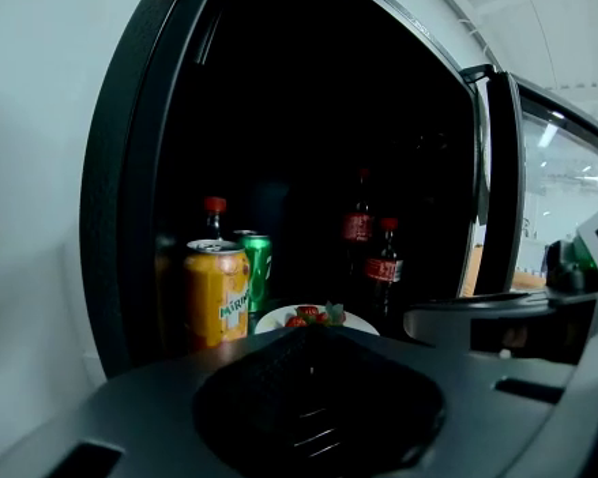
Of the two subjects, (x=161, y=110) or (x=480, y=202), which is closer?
(x=161, y=110)

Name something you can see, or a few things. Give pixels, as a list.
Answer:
- plate (275, 320)

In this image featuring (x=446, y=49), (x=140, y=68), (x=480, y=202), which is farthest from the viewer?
(x=480, y=202)

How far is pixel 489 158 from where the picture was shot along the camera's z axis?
0.207 meters

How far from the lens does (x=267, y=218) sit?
0.400 meters

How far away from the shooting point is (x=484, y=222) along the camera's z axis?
0.756 feet

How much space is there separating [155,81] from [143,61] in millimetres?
12

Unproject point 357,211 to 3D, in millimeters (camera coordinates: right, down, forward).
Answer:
(98, -45, 334)

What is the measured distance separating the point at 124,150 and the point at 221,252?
0.111 meters

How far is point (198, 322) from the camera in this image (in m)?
0.164

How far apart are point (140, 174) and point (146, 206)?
0.014 metres

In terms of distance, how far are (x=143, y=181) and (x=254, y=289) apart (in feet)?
0.759

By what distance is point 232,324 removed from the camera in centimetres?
17.6

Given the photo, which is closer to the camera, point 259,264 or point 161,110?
point 161,110

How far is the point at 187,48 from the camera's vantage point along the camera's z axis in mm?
68

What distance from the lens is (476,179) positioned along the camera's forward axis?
0.217 metres

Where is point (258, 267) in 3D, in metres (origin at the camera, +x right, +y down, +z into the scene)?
(-0.057, 0.040, 0.284)

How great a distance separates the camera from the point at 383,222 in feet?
0.971
